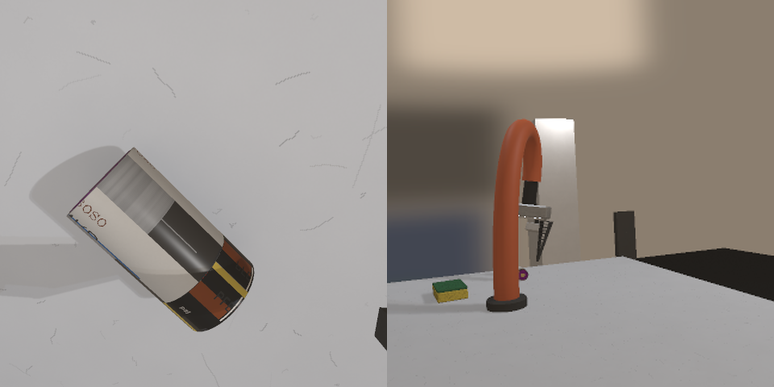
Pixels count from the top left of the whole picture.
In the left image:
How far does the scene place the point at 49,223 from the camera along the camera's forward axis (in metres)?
0.149

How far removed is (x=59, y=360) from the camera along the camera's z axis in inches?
6.89

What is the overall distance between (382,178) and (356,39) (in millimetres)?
49

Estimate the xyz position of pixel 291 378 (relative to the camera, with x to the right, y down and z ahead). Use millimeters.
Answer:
(45, 85, 170)

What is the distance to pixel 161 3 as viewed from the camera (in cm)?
11.9

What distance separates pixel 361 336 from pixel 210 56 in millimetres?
131

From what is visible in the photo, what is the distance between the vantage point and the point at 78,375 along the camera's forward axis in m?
0.178

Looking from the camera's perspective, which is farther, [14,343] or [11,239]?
[14,343]

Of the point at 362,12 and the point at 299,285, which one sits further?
the point at 299,285

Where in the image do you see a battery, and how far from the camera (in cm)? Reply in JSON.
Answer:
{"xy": [164, 243], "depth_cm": 11.4}

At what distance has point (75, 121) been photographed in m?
0.134

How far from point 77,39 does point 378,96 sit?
0.104 m

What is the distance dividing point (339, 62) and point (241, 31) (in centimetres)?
3.4

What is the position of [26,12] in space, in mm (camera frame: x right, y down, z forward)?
(-57, -62, 121)

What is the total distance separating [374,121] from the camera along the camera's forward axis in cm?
12.9

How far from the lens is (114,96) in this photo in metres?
0.130

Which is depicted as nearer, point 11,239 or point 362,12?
point 362,12

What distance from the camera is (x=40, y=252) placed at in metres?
0.154
